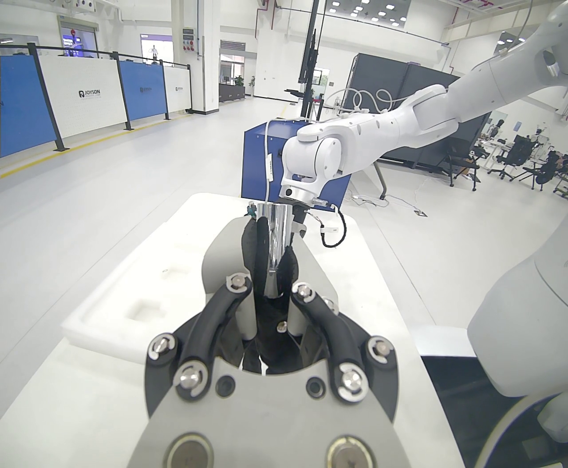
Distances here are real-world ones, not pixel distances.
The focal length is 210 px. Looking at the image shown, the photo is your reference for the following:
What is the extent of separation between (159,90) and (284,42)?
4100mm

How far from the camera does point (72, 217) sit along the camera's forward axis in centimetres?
153.3

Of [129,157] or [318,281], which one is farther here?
[129,157]

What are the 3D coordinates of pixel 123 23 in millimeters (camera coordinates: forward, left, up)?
(4409, 3451, 4984)

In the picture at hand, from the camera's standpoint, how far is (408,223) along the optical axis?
7.300 ft

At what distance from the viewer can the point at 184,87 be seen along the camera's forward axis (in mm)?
5123

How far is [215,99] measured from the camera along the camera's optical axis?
233.54 inches

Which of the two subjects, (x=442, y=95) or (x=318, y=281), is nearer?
(x=318, y=281)

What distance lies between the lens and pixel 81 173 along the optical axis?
2136 millimetres

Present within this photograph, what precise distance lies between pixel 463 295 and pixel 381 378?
196.1 centimetres

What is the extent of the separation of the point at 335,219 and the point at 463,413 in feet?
2.21

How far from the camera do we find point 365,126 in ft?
1.28

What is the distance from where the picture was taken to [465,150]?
3656 millimetres

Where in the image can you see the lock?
(276,234)

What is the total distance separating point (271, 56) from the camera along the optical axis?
6126mm

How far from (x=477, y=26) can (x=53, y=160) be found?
8.94 meters

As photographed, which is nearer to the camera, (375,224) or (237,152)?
(375,224)

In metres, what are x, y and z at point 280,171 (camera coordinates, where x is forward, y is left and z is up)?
(0.790, -0.033, 0.246)
